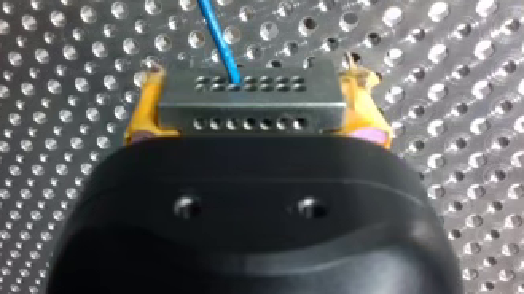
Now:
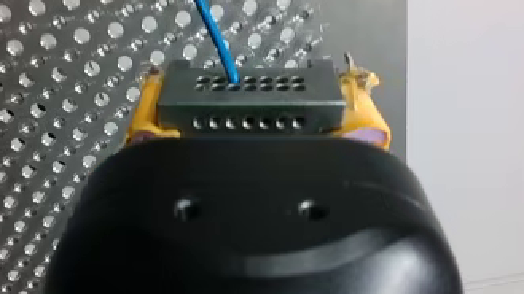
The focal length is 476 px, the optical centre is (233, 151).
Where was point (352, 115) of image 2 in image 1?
moved
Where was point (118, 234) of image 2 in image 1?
on the gripper
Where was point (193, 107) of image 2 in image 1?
moved
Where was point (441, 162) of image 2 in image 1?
out of view
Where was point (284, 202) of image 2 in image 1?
on the gripper
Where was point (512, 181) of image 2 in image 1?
out of view
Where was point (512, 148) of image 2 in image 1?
out of view
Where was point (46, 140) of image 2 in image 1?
out of view
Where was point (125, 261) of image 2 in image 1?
on the gripper
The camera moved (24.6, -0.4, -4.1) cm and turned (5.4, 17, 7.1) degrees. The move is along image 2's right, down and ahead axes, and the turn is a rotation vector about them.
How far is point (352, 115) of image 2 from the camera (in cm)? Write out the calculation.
Same point in image 1: it moved, so can't triangulate
Depth by eye ~ 12.8 cm
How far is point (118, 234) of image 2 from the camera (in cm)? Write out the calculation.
Same point in image 1: it moves with the camera, so can't triangulate
Depth by eye ~ 7.5 cm
